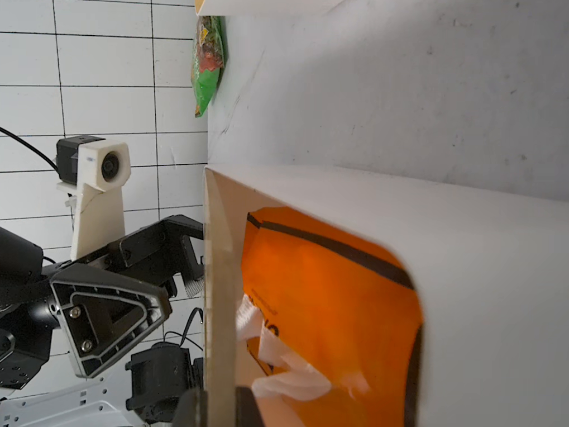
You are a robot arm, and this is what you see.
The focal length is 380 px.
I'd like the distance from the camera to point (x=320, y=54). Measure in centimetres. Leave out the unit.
29
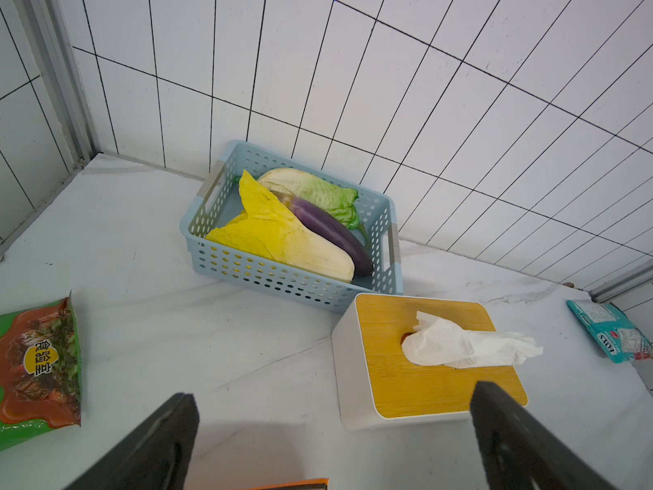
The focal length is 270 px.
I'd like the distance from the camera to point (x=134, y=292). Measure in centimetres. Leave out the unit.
33
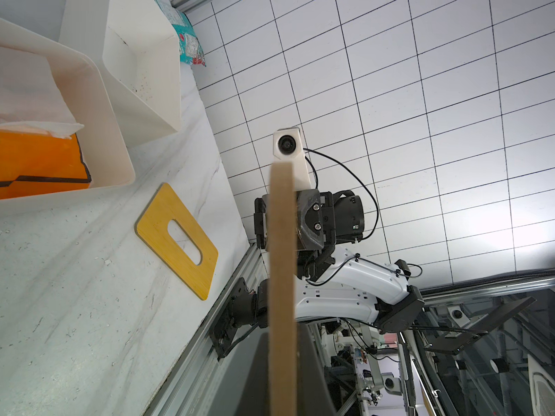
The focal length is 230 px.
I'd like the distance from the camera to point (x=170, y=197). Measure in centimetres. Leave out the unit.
45
